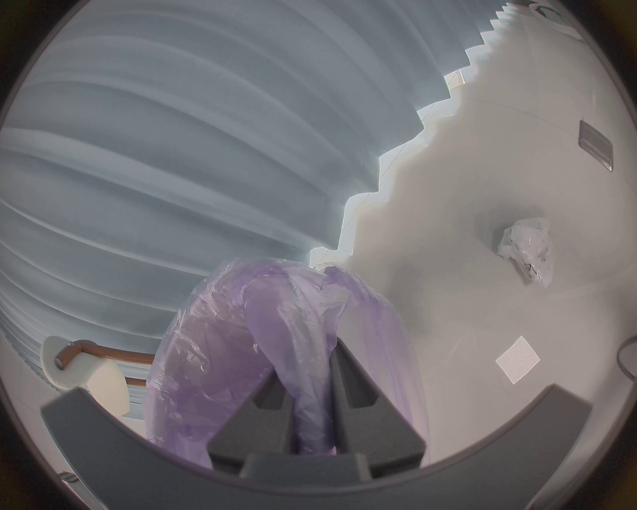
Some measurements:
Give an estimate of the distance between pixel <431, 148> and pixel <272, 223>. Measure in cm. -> Roughly 47.9 cm.
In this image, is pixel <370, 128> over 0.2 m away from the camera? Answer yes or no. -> Yes.
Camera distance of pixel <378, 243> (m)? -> Roughly 0.456 m.
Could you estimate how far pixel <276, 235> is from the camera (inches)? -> Roughly 19.6 in.
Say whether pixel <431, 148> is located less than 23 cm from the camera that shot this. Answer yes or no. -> No.
